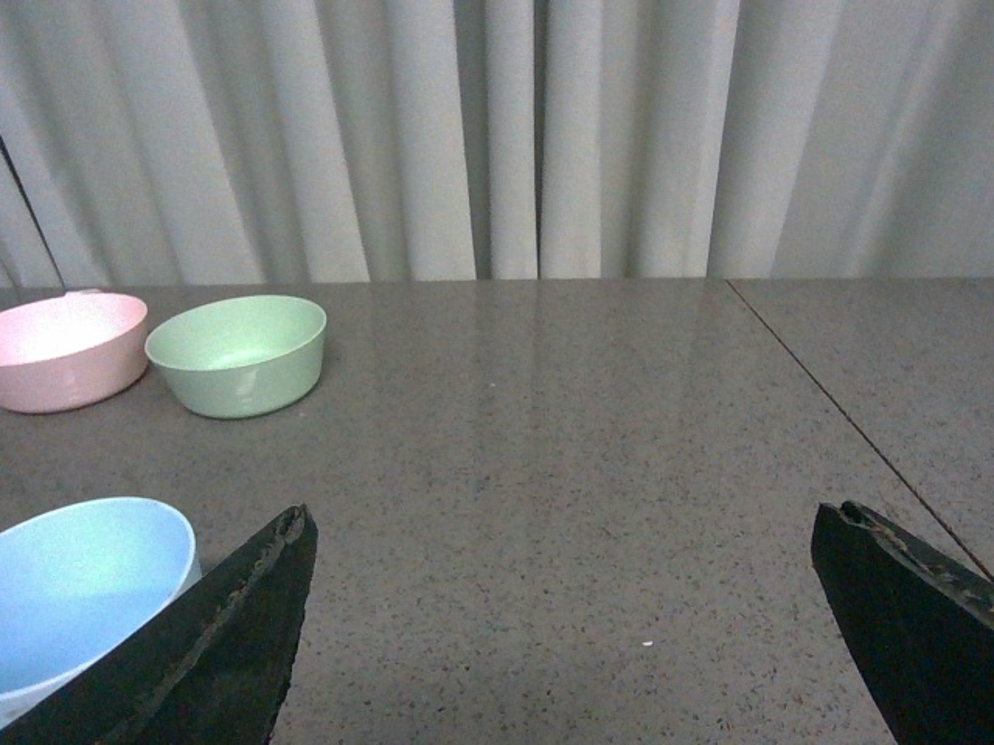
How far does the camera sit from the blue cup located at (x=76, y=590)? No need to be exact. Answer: Approximately 23 centimeters
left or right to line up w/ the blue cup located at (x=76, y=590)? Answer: Left
